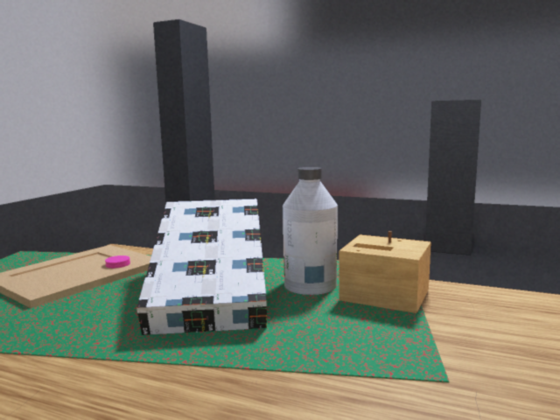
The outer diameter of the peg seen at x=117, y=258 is 3.4 cm.
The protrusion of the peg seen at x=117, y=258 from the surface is 0.9 cm.
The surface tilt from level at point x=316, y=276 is 90°.
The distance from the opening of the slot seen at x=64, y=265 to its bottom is 0.3 cm.
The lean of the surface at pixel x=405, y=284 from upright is 0°.
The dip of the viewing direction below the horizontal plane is 12°.
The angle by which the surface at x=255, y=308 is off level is 73°.
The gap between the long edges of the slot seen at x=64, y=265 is 4.7 cm.
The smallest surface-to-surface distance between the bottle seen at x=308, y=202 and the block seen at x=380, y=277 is 1.7 cm.
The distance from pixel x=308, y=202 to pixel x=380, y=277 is 12.2 cm.
